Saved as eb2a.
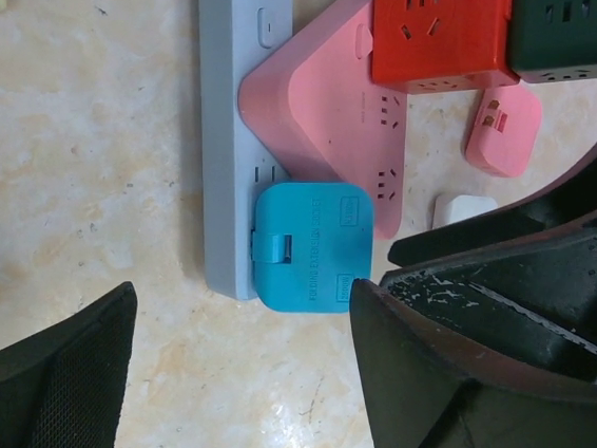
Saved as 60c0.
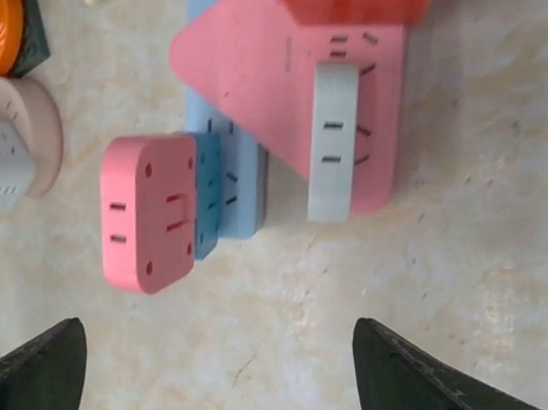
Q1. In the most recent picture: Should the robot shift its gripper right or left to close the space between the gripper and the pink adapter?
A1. left

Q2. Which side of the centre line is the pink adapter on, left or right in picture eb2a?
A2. right

